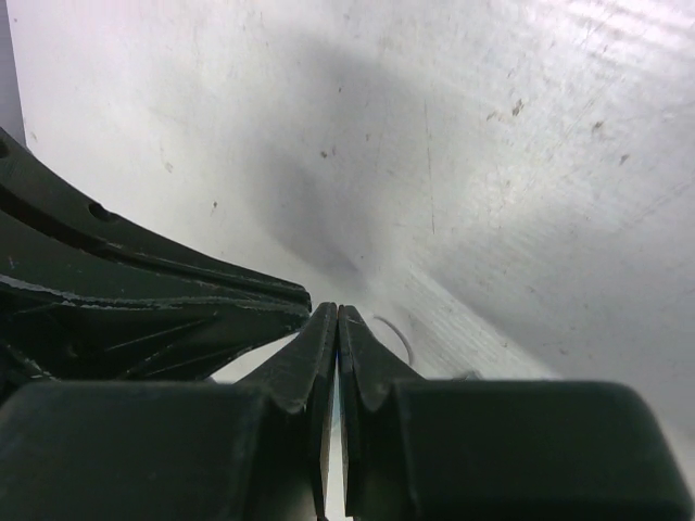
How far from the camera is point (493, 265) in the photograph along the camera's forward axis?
15.2 cm

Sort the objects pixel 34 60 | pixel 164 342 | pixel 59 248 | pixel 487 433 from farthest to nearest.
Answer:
pixel 34 60, pixel 164 342, pixel 59 248, pixel 487 433

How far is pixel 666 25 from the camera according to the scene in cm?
10.4

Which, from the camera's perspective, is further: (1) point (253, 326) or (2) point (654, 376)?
(1) point (253, 326)

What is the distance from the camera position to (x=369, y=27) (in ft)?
0.52

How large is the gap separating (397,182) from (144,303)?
100 millimetres

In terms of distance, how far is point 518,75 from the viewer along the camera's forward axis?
129 millimetres

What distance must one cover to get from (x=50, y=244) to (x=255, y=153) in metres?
0.12

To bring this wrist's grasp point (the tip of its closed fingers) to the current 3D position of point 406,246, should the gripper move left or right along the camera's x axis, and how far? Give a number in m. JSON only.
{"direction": "right", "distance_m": 0.028}

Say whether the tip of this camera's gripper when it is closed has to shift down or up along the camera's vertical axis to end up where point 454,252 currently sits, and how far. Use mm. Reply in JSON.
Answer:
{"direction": "up", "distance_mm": 21}

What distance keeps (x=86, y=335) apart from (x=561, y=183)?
0.514 feet

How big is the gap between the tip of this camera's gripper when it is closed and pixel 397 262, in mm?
43

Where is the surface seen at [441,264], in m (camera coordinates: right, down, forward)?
(0.037, 0.002, 0.166)

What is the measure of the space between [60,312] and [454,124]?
138 mm

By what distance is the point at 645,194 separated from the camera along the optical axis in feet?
0.38

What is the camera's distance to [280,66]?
19.2 centimetres

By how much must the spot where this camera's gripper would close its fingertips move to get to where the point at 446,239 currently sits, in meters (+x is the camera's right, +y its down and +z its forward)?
(0.041, -0.026, 0.012)

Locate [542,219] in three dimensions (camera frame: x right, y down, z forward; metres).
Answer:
(0.063, -0.013, 0.136)

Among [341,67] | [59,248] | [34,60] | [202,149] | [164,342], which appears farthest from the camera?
[34,60]

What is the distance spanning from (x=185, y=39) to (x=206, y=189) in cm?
8.3

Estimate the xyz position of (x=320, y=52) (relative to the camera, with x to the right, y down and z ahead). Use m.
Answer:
(-0.010, -0.085, 0.175)

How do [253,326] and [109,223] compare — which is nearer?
[109,223]

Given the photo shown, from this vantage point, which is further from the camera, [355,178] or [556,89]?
[355,178]

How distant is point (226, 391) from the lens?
3.3 centimetres

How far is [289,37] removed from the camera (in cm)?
18.4

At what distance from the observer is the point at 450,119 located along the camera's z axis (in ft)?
0.48

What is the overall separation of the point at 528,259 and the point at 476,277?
0.02 meters
